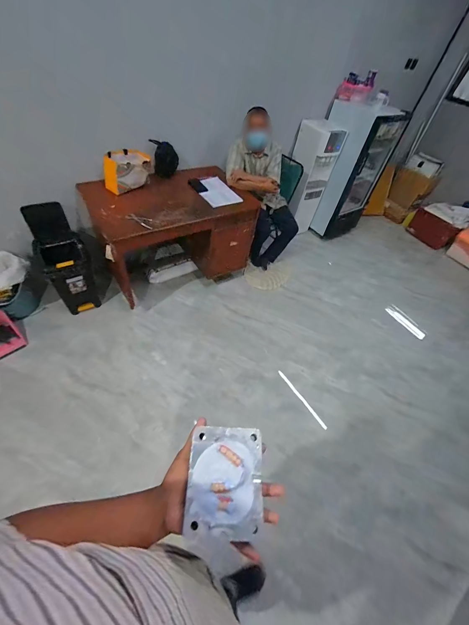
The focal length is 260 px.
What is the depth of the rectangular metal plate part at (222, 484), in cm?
38.6
